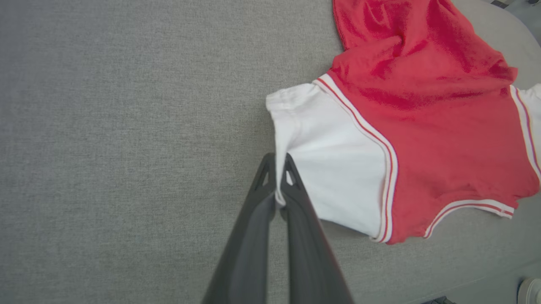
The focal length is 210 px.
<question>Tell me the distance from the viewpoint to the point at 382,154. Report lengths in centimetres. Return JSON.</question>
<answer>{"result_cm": 17.8}</answer>
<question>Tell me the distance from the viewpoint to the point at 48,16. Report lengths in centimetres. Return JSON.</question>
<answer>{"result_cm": 18.3}</answer>
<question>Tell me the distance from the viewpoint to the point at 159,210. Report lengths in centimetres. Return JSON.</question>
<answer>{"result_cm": 16.4}</answer>
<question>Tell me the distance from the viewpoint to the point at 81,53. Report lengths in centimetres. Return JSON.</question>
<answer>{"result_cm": 17.8}</answer>
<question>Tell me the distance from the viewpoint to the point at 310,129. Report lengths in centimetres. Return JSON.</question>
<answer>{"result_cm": 15.8}</answer>
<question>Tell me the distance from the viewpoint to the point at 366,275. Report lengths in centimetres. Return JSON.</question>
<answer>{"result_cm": 19.2}</answer>
